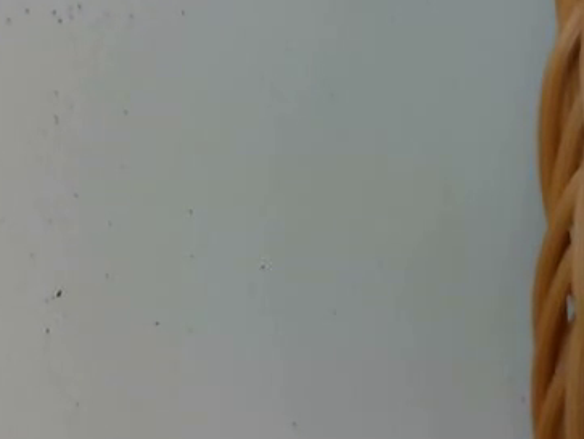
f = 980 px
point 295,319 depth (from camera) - 226 millimeters
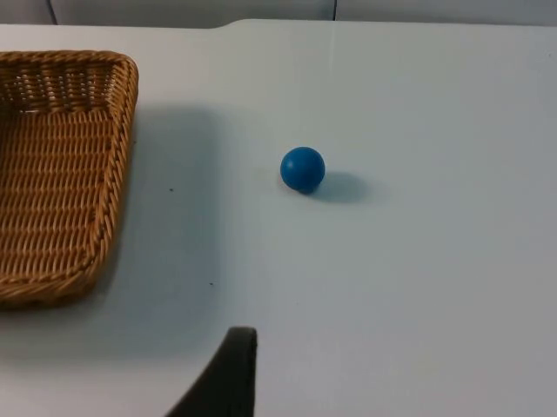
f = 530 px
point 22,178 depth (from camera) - 521 millimeters
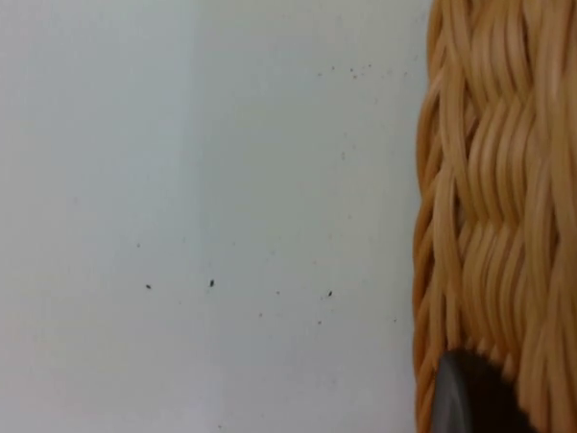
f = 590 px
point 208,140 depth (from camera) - 133 millimeters
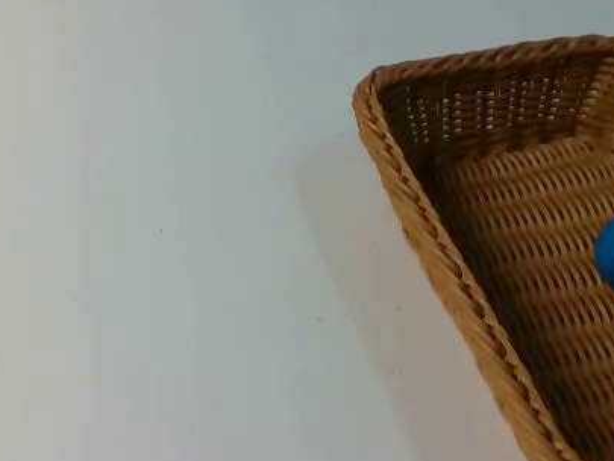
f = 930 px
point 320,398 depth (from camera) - 471 millimeters
